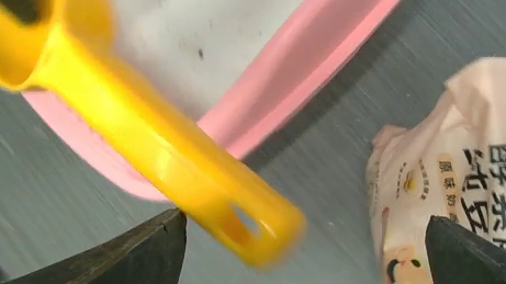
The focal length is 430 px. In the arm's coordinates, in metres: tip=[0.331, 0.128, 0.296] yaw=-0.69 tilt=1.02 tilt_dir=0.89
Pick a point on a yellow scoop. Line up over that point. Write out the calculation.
Yellow scoop: pixel (62, 55)
Spot straight below the gripper: (305, 222)
Offset right in the image ≈ -0.087 m
Offset up in the image ≈ 0.058 m
Image right, in the arm's axes = (cos(yaw), sin(yaw)) = (cos(-0.69), sin(-0.69)) = (0.771, -0.637)
Image up, in the arm's axes = (-sin(yaw), cos(yaw)) = (0.637, 0.771)
Move = offset right * image right + offset up * image up = -0.087 * (0.771, -0.637) + 0.058 * (0.637, 0.771) = (-0.030, 0.100) m
New position = tip + move = (0.331, 0.128) + (-0.030, 0.100) = (0.301, 0.228) m
Length of the move = sqrt((-0.030)^2 + 0.100^2) = 0.104 m
Lined up before moving (within 0.02 m)? 0.104 >= 0.02, so no
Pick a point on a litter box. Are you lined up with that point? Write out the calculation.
Litter box: pixel (244, 6)
Spot straight below the gripper: (305, 222)
Offset right in the image ≈ -0.076 m
Offset up in the image ≈ 0.234 m
Image right, in the arm's axes = (cos(yaw), sin(yaw)) = (cos(-0.69), sin(-0.69)) = (0.771, -0.637)
Image up, in the arm's axes = (-sin(yaw), cos(yaw)) = (0.637, 0.771)
Move = offset right * image right + offset up * image up = -0.076 * (0.771, -0.637) + 0.234 * (0.637, 0.771) = (0.090, 0.229) m
New position = tip + move = (0.331, 0.128) + (0.090, 0.229) = (0.421, 0.357) m
Length of the move = sqrt(0.090^2 + 0.229^2) = 0.246 m
Lined up (within 0.02 m)? 0.246 >= 0.02, so no
